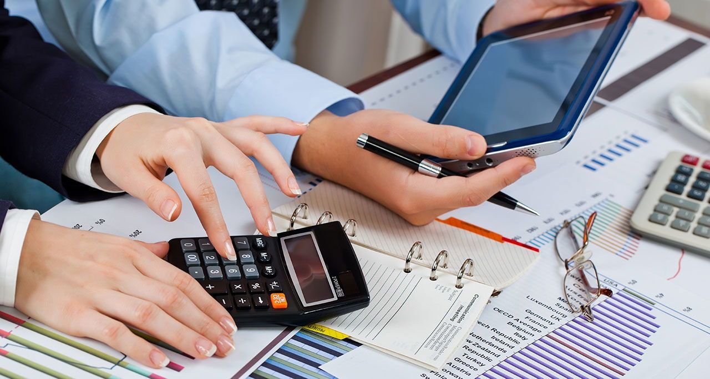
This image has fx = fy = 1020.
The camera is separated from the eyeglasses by 0.761 meters.
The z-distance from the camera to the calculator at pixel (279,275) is 0.685 meters.
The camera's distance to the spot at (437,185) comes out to 0.757 meters.
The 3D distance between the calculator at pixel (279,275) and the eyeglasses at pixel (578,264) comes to 0.231 meters.
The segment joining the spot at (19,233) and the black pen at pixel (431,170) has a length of 0.300 meters.
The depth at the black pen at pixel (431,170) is 0.770 meters.
